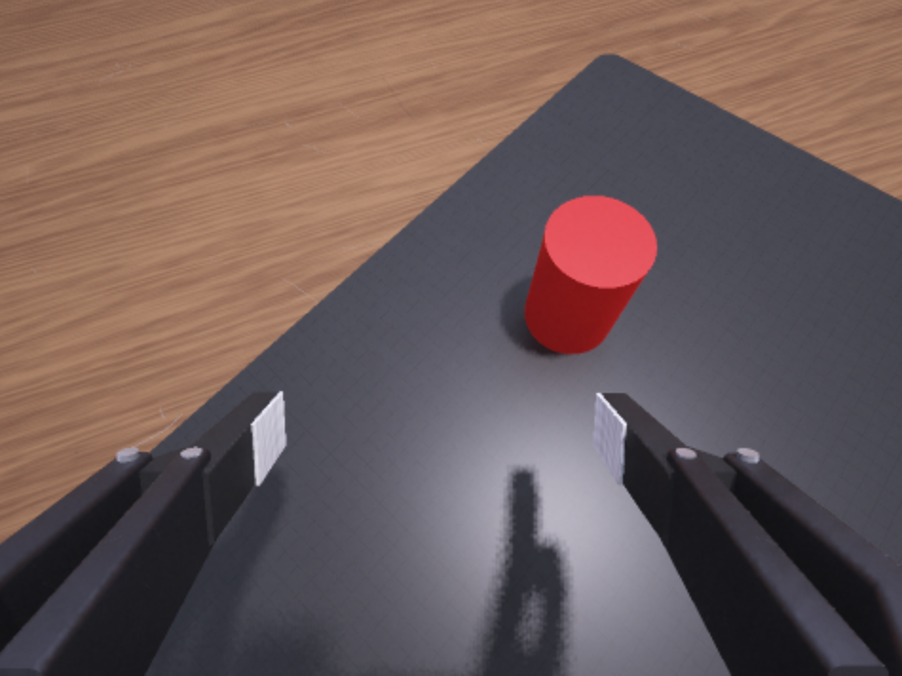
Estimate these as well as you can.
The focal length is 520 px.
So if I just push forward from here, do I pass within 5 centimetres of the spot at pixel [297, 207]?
no
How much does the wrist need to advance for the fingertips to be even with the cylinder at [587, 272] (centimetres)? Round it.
6 centimetres
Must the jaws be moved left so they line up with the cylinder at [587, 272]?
no
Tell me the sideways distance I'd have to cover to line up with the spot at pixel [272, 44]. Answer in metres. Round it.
0.13 metres left
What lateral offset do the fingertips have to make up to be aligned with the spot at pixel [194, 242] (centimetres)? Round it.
15 centimetres left
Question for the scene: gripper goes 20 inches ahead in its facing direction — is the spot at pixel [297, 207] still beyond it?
no
